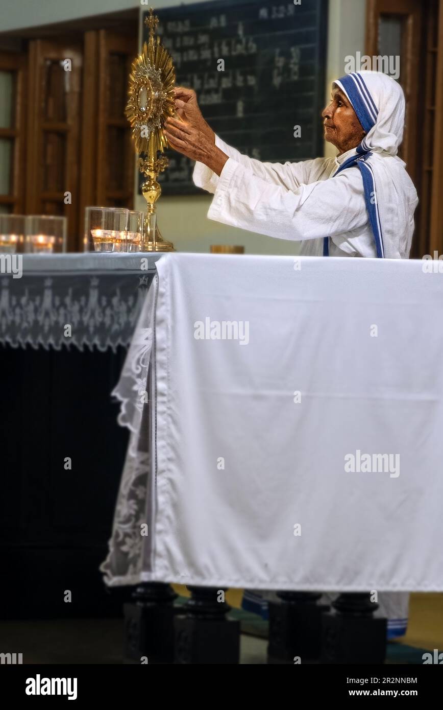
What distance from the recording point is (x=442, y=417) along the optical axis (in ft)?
15.1

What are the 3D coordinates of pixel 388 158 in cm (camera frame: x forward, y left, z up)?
(516, -41, 49)

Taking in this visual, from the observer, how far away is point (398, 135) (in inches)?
210

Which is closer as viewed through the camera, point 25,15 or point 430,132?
point 430,132

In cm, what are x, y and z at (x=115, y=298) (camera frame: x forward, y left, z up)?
(493, 25, 13)

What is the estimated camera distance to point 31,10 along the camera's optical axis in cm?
1319

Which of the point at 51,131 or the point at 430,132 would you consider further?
the point at 51,131

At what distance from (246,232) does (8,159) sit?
3761 mm

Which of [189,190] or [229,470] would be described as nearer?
[229,470]

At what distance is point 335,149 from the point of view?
396 inches

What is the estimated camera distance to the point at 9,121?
14.2 m

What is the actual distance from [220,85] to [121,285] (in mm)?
6569

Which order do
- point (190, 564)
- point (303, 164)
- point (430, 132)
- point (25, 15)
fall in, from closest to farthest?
point (190, 564) → point (303, 164) → point (430, 132) → point (25, 15)

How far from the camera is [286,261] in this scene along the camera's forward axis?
14.7 ft

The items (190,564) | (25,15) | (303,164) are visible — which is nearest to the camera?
(190,564)

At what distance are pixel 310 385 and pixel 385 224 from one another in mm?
678

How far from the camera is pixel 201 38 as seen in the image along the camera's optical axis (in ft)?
37.6

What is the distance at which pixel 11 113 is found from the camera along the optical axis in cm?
1420

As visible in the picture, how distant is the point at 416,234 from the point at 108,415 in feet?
14.6

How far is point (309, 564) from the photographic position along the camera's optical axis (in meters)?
4.48

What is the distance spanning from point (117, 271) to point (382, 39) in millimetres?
5805

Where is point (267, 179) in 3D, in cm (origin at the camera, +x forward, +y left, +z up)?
(575, -13, 48)

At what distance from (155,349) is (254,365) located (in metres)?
0.23
